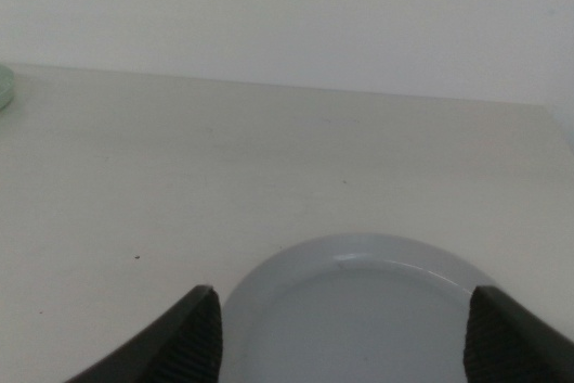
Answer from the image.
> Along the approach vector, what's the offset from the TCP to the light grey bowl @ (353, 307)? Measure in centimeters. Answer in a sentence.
The light grey bowl @ (353, 307) is 16.5 centimetres ahead.
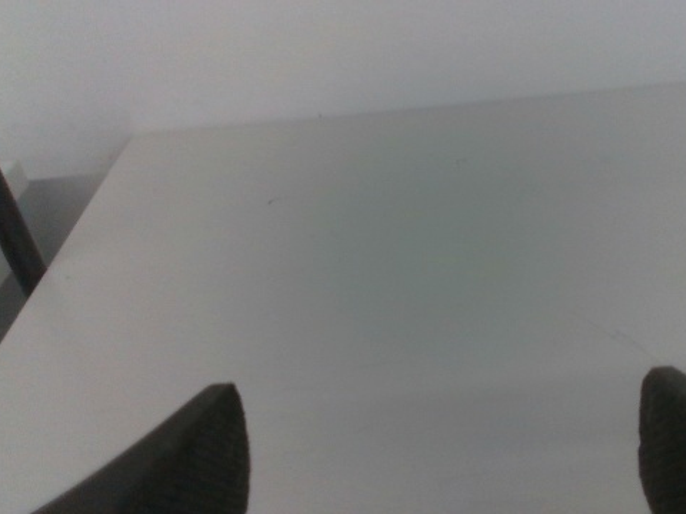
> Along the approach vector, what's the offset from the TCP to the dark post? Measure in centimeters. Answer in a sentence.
The dark post is 29.6 centimetres ahead.
